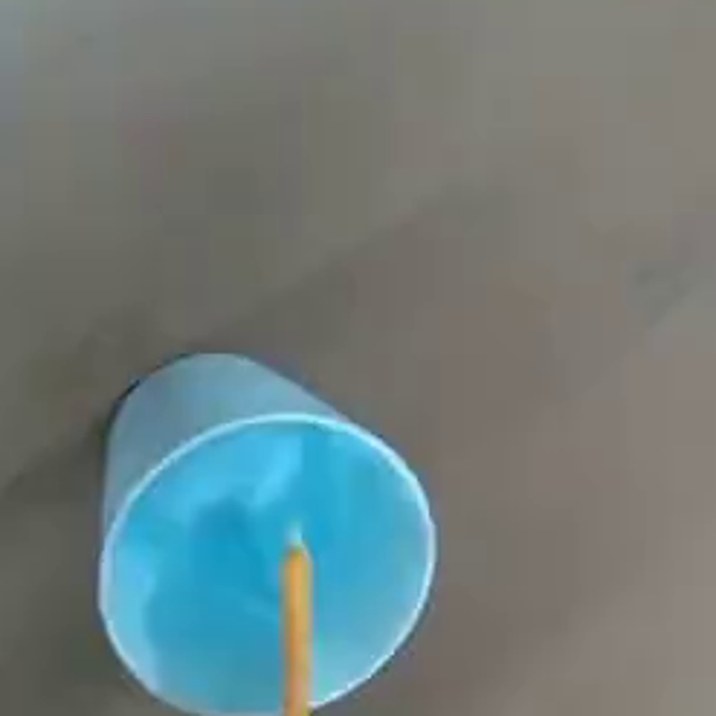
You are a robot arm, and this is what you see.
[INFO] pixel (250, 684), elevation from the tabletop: 7.2 centimetres
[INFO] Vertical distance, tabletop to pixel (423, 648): 0.0 centimetres
